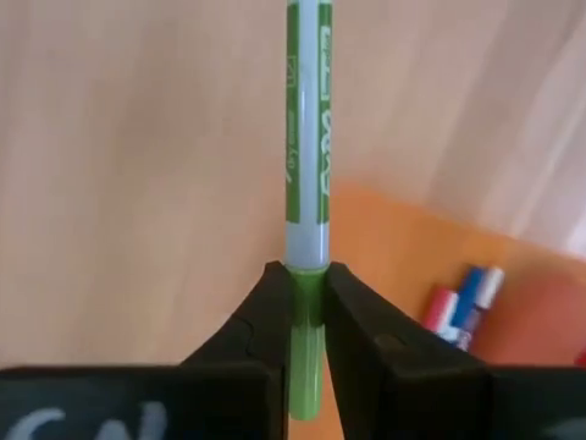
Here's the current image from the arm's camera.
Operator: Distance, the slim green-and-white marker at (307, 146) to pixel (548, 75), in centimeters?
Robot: 23.5 cm
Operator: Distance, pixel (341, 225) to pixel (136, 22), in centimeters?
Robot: 15.3 cm
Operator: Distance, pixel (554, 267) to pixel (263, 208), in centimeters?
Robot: 24.1 cm
